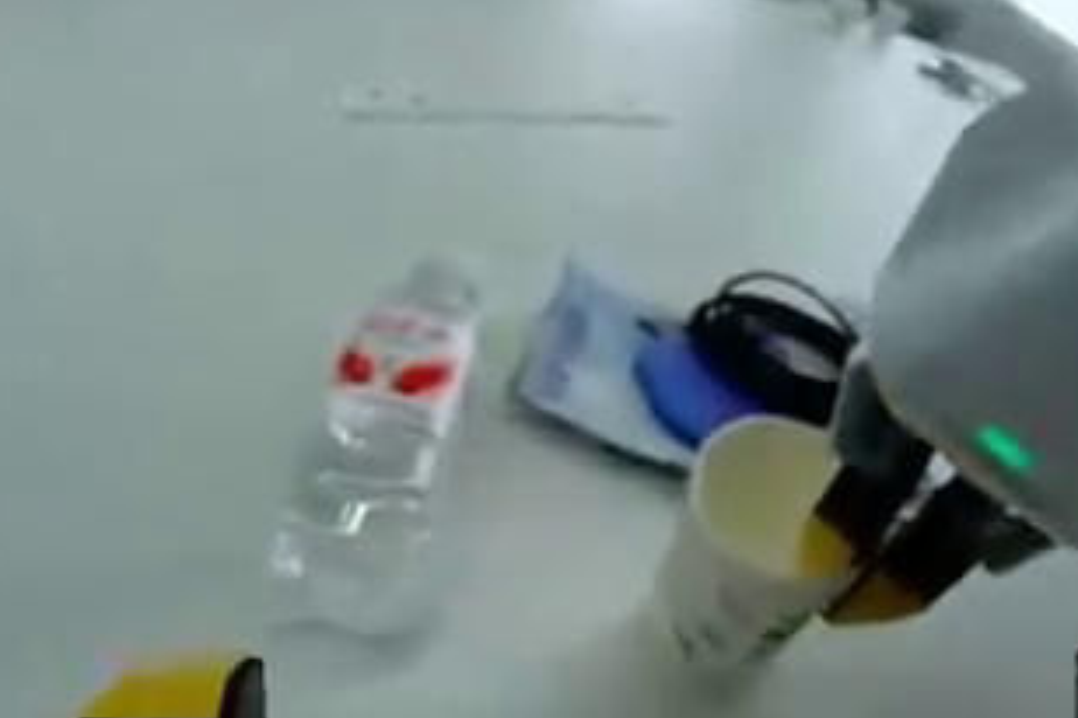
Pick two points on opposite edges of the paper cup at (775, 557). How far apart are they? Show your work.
Real size ≈ 5.6 cm
Edges: (677, 524), (843, 581)
Size in the image = sqrt((843 - 677)^2 + (581 - 524)^2) = 176 px
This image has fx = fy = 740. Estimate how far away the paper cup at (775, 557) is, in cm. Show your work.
Distance from the camera = focal length * real size / size in the image = 740 * 5.6 / 176 = 23.5 cm
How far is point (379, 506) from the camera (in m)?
0.219
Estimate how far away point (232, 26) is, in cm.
56.7
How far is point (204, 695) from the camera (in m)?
0.082
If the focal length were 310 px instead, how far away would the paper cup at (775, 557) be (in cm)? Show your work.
Distance from the camera = focal length * real size / size in the image = 310 * 5.6 / 176 = 9.9 cm
